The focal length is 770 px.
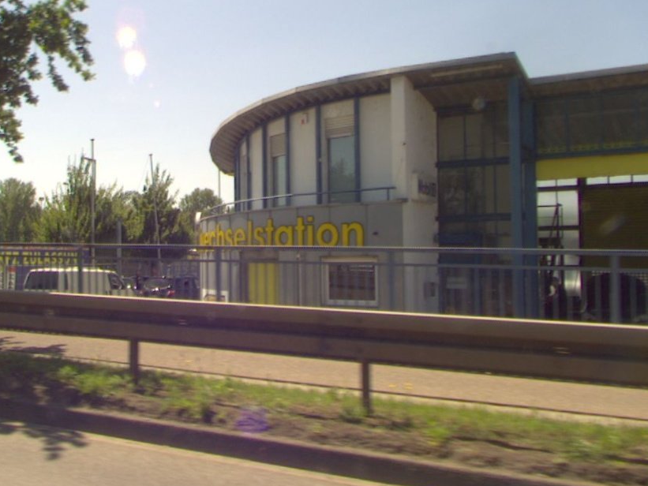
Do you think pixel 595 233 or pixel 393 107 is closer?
pixel 393 107

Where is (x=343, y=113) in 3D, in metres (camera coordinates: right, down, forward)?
(0.45, -3.21, 20.22)

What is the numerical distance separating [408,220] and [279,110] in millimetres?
5227

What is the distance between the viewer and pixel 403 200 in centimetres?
1852

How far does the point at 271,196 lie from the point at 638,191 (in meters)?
13.6

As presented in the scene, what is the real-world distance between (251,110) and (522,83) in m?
7.05

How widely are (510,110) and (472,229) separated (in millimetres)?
3468

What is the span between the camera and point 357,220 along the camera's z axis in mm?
18510

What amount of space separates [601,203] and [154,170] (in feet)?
57.7

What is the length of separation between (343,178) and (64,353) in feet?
41.6

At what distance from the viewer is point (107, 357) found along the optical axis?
8.40 metres

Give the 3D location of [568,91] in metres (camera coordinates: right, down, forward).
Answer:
(5.61, -3.42, 19.36)

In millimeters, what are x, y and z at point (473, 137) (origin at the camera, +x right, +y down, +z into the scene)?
(3777, -2654, 21164)

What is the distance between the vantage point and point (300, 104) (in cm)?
2106

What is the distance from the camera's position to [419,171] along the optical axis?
63.5 ft

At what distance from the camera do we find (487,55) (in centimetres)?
1804

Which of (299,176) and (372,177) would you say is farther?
(299,176)

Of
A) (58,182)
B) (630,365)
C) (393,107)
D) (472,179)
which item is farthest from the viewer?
(58,182)

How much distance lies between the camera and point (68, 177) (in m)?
33.4

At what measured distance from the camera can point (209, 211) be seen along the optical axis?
81.8 ft

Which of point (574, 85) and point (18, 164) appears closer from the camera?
point (18, 164)

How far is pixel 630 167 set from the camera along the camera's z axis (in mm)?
19096

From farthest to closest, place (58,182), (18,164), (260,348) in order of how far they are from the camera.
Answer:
(58,182) → (18,164) → (260,348)
